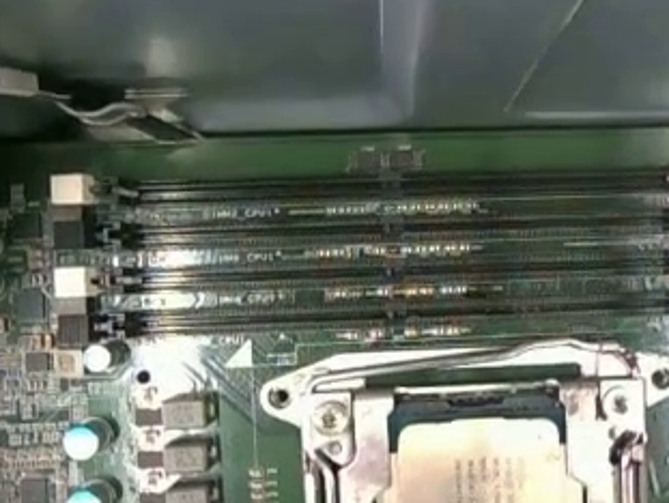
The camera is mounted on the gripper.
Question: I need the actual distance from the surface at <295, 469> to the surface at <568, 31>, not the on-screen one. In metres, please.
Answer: about 0.126 m

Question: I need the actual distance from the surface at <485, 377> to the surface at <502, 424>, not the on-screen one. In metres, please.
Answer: about 0.012 m

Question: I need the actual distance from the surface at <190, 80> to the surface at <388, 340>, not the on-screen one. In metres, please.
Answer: about 0.076 m

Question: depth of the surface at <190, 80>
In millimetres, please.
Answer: about 176 mm

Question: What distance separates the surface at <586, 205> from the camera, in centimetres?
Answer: about 20.5 cm

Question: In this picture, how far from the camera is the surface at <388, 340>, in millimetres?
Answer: about 209 mm

